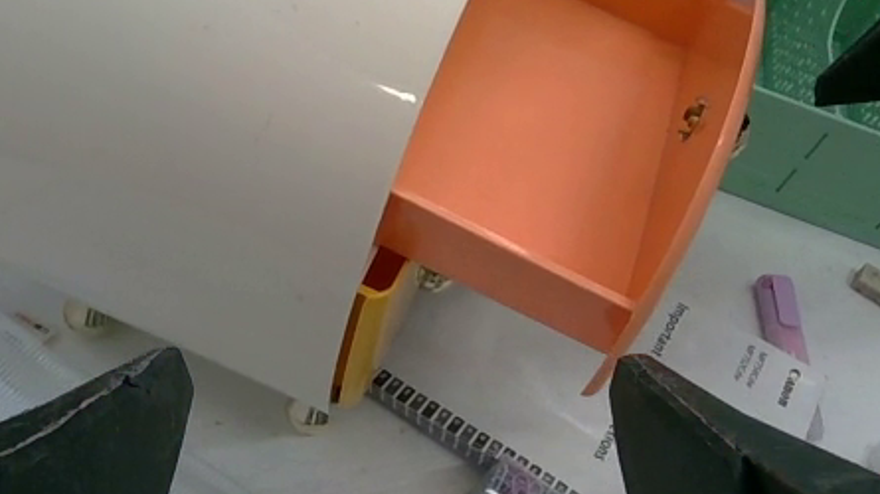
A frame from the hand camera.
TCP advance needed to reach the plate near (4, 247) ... no plate in view
